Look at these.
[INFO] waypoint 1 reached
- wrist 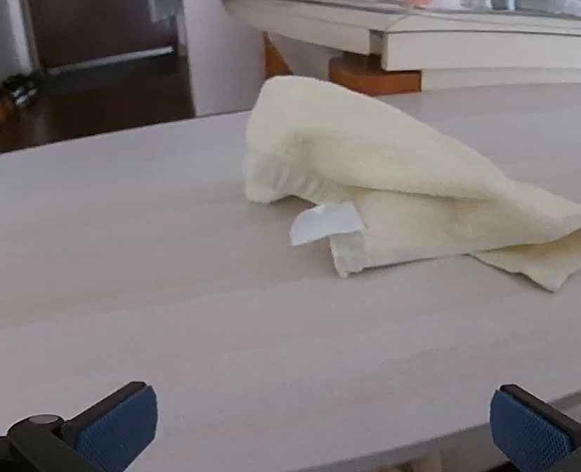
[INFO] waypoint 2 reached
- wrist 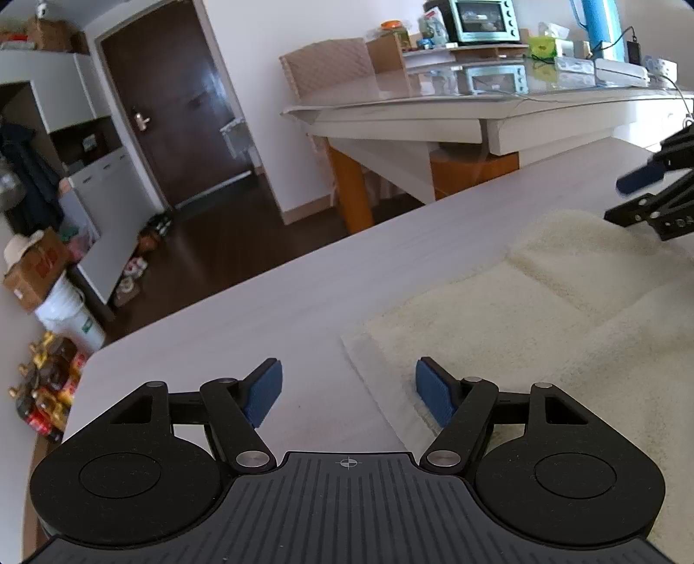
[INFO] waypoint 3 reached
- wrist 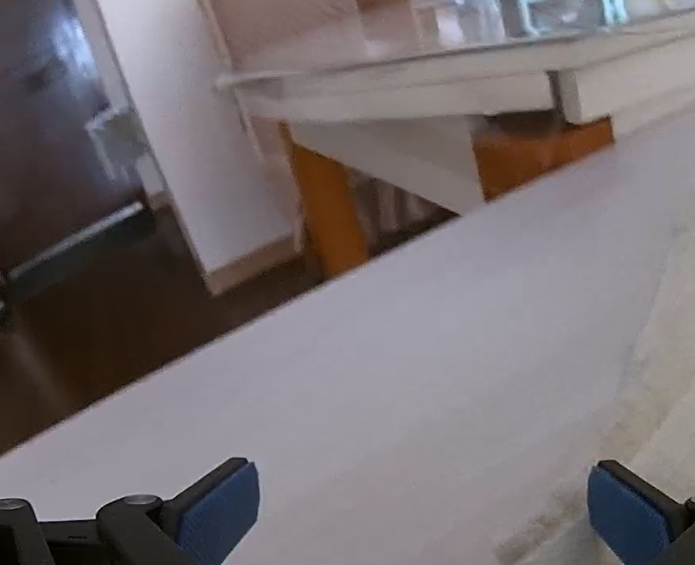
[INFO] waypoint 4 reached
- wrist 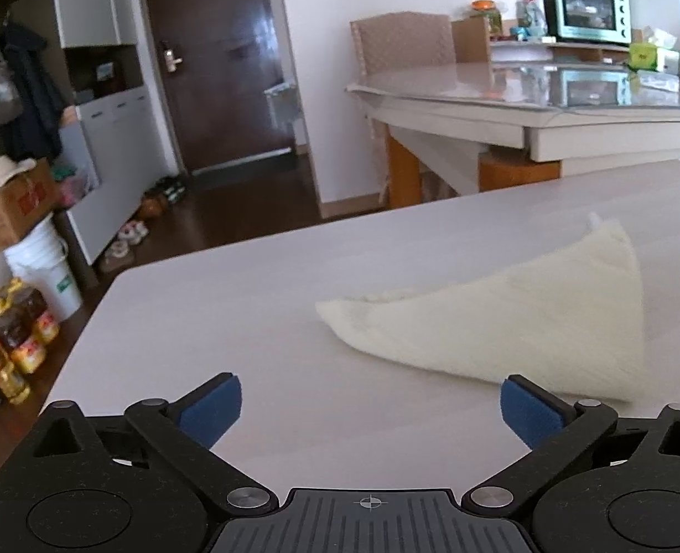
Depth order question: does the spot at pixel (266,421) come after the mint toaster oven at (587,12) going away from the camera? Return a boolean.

False

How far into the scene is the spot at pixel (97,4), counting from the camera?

About 194.1 centimeters.

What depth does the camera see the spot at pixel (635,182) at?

About 41.0 centimeters.

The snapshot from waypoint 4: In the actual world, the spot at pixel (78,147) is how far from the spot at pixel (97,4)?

About 108.9 centimeters.

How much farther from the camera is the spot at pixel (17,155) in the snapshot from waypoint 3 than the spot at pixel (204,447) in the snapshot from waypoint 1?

268.6 centimeters.

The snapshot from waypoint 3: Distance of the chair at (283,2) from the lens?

About 153.8 centimeters.

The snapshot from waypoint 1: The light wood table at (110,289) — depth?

About 28.6 centimeters.

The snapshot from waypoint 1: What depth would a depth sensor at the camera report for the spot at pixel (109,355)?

About 24.3 centimeters.

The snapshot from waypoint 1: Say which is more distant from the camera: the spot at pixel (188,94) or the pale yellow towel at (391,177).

The spot at pixel (188,94).

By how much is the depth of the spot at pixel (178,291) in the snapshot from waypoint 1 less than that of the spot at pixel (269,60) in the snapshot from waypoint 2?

105.3 centimeters.

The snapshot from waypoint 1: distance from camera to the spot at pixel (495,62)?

About 52.8 centimeters.

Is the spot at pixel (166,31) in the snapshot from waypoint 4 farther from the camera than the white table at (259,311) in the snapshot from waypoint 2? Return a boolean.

True

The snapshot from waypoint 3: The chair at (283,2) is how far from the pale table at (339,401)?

About 153.6 centimeters.

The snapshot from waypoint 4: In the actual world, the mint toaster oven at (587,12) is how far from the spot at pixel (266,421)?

About 209.6 centimeters.

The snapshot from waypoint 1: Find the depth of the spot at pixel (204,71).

About 198.0 centimeters.

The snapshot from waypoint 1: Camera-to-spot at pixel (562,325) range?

About 23.7 centimeters.

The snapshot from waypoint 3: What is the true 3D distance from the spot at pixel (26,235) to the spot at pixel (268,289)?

About 198.6 centimeters.

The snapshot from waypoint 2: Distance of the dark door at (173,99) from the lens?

About 241.5 centimeters.

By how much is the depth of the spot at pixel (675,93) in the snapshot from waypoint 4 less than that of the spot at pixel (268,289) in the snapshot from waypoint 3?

136.8 centimeters.

